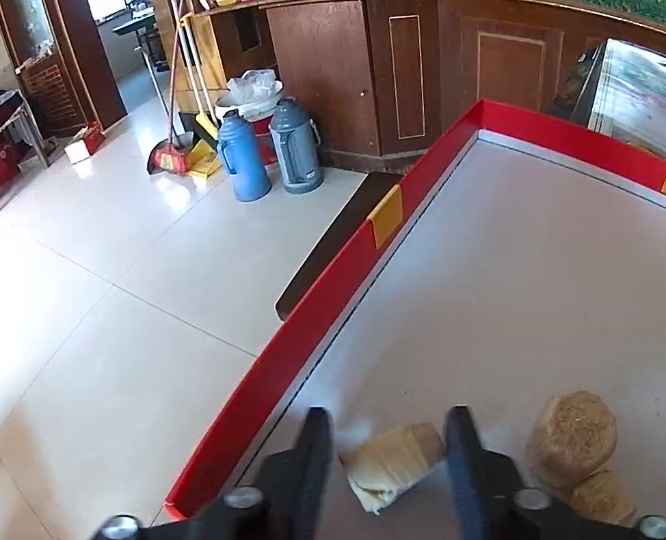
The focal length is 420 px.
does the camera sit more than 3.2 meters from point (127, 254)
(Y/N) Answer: N
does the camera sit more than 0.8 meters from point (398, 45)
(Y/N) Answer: Y
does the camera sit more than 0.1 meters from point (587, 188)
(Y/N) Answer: Y
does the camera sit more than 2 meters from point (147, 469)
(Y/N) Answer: N
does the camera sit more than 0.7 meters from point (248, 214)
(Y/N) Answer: Y
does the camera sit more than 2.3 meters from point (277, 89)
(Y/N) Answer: N
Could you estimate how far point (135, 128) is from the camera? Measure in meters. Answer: Approximately 2.72 meters.
